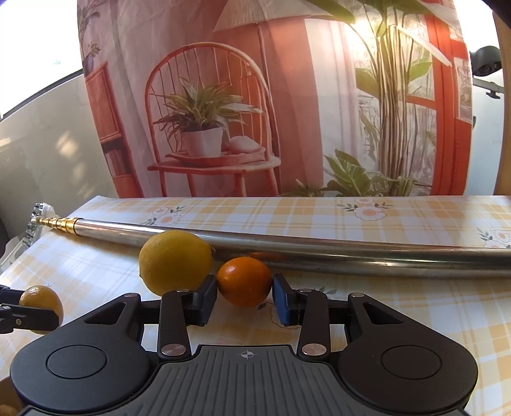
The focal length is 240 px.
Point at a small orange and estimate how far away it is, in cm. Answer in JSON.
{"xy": [243, 280], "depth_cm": 13.7}
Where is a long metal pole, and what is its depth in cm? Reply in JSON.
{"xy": [295, 253], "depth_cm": 18.4}
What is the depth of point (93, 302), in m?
0.20
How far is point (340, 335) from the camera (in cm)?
12.7
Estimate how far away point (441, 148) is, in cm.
38.2
